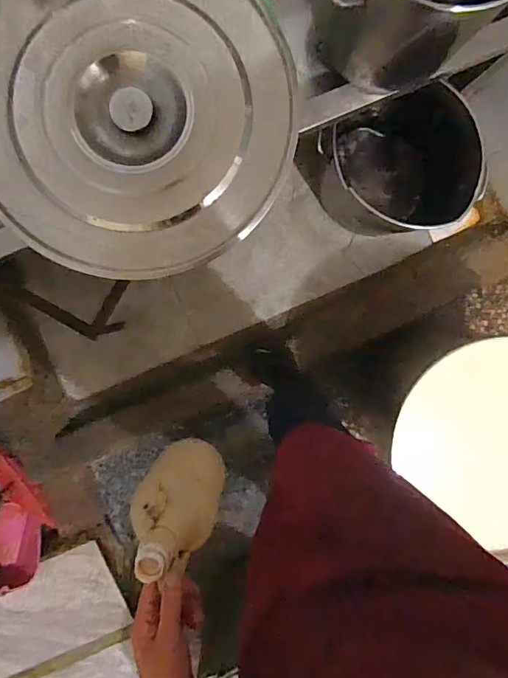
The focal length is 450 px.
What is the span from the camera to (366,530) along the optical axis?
0.658 meters

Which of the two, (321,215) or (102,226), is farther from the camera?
(321,215)

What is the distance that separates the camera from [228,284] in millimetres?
1359

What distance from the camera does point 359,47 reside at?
2.451 ft

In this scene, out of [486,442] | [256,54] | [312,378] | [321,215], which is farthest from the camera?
[312,378]

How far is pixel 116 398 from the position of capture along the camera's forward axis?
4.735ft

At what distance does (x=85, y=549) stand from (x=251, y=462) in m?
0.566

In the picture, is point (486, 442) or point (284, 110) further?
point (486, 442)

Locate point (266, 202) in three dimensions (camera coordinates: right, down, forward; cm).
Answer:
(1.9, -21.4, 68.8)

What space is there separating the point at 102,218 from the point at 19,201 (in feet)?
0.403

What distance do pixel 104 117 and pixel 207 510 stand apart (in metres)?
0.580

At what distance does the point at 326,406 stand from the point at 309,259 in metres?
0.483

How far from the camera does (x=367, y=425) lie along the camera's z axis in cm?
146.5

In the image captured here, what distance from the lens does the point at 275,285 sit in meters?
1.374

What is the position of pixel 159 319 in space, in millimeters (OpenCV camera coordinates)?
(-285, -64, 1365)

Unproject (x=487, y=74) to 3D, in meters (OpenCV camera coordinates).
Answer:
(0.515, -0.585, 0.944)

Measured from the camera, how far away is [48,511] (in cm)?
142.6

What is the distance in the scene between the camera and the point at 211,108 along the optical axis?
2.144 ft

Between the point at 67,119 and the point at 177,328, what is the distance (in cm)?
79.1

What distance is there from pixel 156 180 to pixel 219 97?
0.155 m

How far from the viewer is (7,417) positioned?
1.362m

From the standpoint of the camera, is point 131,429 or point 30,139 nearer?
point 30,139

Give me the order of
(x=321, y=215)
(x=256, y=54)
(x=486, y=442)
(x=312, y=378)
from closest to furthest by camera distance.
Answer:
(x=256, y=54)
(x=486, y=442)
(x=321, y=215)
(x=312, y=378)
